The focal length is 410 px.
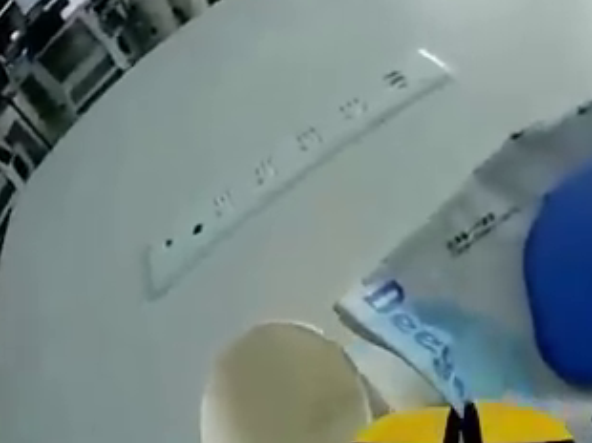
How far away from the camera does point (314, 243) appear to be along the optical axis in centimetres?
25.7

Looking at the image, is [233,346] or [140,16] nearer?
[233,346]

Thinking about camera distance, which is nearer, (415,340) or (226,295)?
(415,340)

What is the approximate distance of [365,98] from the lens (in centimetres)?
31.4

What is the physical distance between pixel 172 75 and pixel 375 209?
0.46 m

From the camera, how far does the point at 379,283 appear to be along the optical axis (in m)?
0.13

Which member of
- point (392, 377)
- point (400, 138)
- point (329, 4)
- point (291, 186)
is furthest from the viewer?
point (329, 4)

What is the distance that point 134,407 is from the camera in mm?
268

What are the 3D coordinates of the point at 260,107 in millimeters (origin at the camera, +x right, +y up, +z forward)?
(-39, 107, 382)

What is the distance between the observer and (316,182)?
286 millimetres

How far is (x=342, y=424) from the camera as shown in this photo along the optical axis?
0.385 ft

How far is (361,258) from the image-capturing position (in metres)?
0.23

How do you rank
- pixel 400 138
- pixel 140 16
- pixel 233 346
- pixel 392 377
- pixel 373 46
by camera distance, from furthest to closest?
pixel 140 16, pixel 373 46, pixel 400 138, pixel 392 377, pixel 233 346

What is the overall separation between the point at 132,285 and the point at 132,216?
86mm

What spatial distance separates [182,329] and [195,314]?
16 millimetres

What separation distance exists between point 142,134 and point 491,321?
1.595ft

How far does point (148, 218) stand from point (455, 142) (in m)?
0.28

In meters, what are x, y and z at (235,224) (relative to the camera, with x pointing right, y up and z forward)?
(-0.046, -0.002, 0.305)

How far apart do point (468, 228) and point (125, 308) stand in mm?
299

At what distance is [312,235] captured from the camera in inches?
10.27

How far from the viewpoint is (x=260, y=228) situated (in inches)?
11.37

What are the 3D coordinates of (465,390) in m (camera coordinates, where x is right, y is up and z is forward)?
(0.051, -0.055, 0.114)

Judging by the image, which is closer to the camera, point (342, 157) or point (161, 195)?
point (342, 157)
